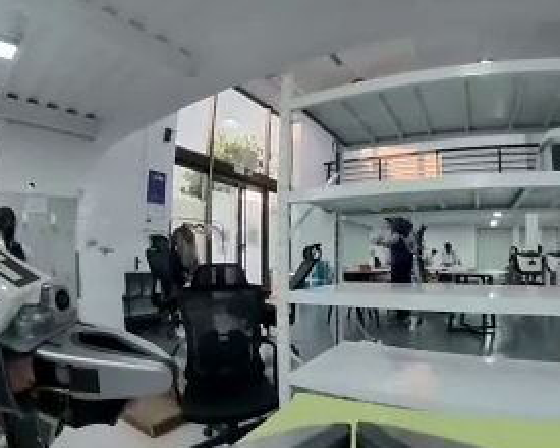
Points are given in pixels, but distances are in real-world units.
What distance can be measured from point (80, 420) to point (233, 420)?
1.391m

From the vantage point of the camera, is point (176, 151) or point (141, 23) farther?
point (176, 151)

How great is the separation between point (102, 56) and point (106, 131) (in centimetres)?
139.3

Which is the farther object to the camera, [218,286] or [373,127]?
[218,286]

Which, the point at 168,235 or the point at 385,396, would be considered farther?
the point at 168,235

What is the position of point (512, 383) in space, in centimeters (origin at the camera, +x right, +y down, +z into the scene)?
(94.7, 65.4, 93.1)

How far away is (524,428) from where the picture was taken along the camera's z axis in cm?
45.8

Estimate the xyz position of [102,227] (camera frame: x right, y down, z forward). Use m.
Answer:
(-2.193, -0.010, 3.747)

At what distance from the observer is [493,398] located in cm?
84.9

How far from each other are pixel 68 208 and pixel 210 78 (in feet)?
6.934

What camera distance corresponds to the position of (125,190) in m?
4.168

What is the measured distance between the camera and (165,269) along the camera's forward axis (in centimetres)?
374.7

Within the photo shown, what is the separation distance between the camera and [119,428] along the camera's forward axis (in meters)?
1.910

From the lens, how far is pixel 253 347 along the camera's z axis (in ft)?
6.217

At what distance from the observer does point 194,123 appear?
5.511 m

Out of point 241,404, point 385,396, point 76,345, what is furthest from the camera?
point 241,404

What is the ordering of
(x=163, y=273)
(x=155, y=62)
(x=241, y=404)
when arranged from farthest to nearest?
1. (x=163, y=273)
2. (x=155, y=62)
3. (x=241, y=404)

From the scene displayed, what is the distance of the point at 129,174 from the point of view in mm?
4248

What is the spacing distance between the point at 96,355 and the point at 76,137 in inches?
171.17

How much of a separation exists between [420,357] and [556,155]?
115.2 cm

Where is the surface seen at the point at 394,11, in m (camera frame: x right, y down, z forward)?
(0.647, -1.382, 1.720)

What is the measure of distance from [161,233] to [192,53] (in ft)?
8.761

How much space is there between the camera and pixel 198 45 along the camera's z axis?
2552mm
